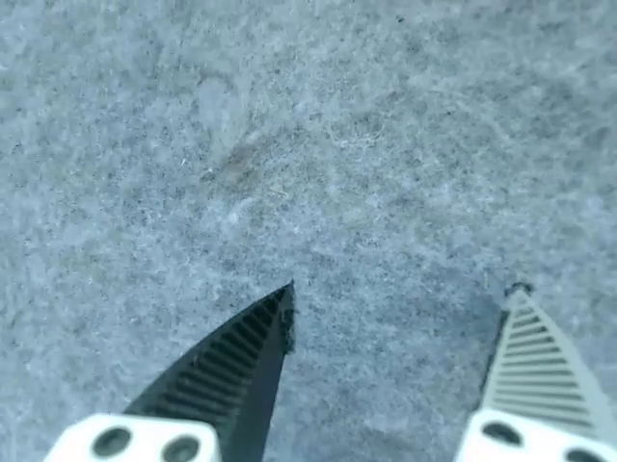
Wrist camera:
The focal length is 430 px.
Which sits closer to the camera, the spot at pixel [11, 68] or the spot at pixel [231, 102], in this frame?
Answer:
The spot at pixel [231, 102].
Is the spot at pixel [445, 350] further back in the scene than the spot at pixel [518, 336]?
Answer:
Yes.
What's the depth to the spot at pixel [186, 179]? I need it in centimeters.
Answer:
Approx. 15.1 cm.
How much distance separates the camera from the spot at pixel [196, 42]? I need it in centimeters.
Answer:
Approx. 15.2 cm.
